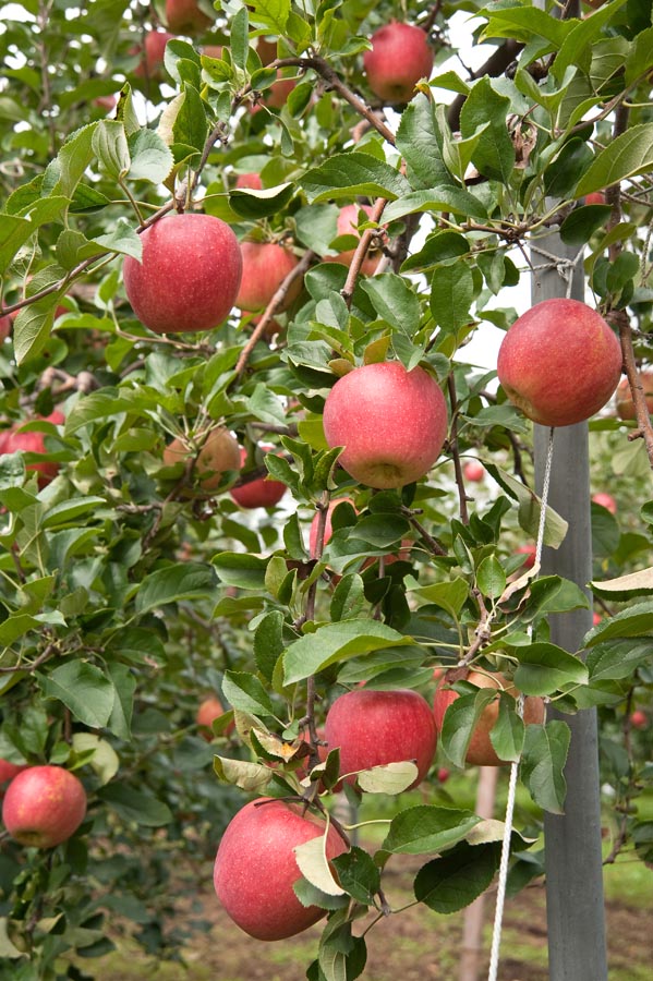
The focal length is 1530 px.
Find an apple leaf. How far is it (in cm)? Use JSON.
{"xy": [337, 646], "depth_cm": 88.9}
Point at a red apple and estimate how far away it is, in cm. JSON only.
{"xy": [268, 868], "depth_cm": 98.1}
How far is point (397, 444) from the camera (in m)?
1.025
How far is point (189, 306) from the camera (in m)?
1.137
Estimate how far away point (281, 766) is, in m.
0.981
